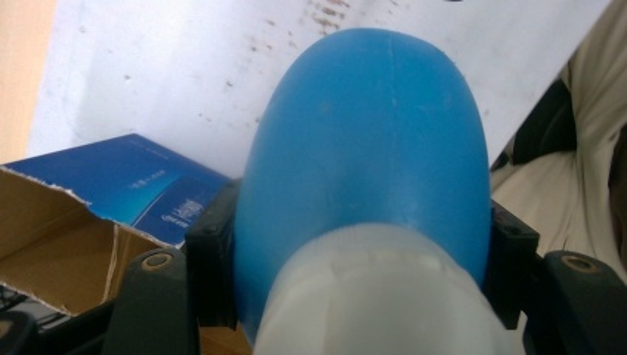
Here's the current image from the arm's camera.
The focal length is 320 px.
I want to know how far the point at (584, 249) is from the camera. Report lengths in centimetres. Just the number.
45.3

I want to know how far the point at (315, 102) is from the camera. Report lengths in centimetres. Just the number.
7.5

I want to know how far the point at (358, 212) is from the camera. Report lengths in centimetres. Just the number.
6.7

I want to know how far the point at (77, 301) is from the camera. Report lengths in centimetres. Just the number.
27.1

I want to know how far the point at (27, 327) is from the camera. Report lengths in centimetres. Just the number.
5.5

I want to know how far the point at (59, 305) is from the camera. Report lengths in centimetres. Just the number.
26.1

